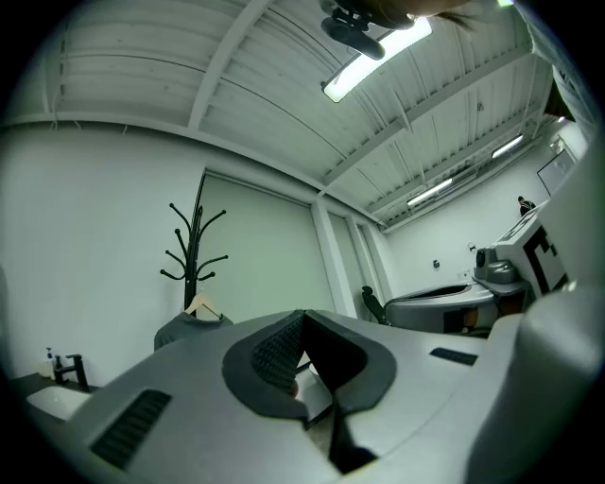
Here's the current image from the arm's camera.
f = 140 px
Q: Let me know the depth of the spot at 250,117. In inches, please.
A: 43.8
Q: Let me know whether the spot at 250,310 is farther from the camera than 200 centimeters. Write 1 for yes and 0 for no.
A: 0
